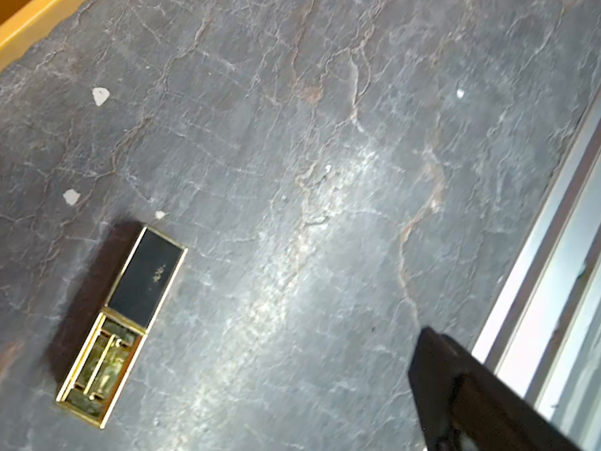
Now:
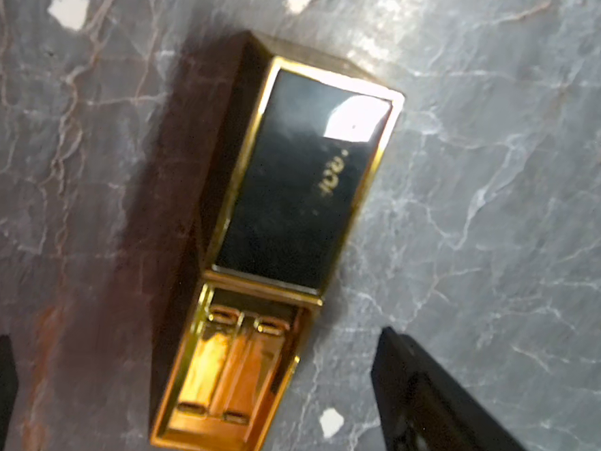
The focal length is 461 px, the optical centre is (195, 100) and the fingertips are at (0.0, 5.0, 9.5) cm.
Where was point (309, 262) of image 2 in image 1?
[144, 313]
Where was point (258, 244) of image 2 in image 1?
[124, 299]
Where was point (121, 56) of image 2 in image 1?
[85, 220]
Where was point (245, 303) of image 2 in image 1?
[115, 329]
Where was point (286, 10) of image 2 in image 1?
[155, 216]
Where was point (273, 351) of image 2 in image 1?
[122, 357]
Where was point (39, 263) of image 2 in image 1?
[15, 315]
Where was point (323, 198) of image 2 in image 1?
[154, 283]
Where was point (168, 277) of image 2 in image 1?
[76, 336]
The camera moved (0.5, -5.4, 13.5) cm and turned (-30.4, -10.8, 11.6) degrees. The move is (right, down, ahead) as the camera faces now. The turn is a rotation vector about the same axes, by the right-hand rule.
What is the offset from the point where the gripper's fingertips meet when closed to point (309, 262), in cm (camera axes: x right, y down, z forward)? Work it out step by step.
Same point in image 1: (144, 313)
Lens distortion: small, but non-square pixels can throw off triangulation
Estimated depth: about 8.0 cm
Right of the camera: about 2.0 cm
Down from the camera: about 2.6 cm
From the fingertips = (right, down, depth) - fingertips = (2.0, 2.6, 8.0) - (0.0, 5.0, 9.5) = (2.0, -2.4, -1.5) cm
If I closed now, would that point be between the fingertips? no
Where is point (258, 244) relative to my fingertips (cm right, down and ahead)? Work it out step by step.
Same point in image 1: (124, 299)
Lens distortion: small, but non-square pixels can throw off triangulation
Estimated depth: about 7.9 cm
Right of the camera: about 1.1 cm
Down from the camera: about 2.3 cm
From the fingertips = (right, down, depth) - fingertips = (1.1, 2.3, 7.9) - (0.0, 5.0, 9.5) = (1.1, -2.7, -1.6) cm
If I closed now, would that point be between the fingertips? no
